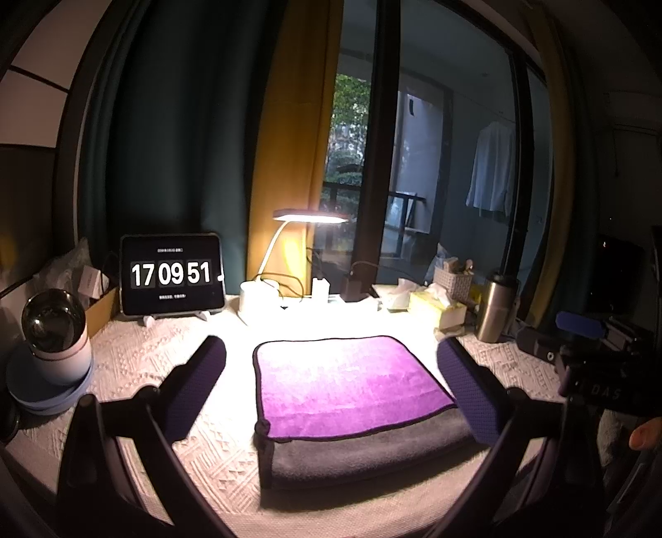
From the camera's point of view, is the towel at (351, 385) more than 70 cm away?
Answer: No
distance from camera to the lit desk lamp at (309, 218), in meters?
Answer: ~0.427 m
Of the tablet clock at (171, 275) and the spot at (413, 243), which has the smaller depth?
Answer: The tablet clock at (171, 275)
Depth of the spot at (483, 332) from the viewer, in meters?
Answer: ~0.510 m
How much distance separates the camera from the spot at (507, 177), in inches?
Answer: ~58.3 in
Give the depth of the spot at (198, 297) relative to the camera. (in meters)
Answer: ~0.505 m
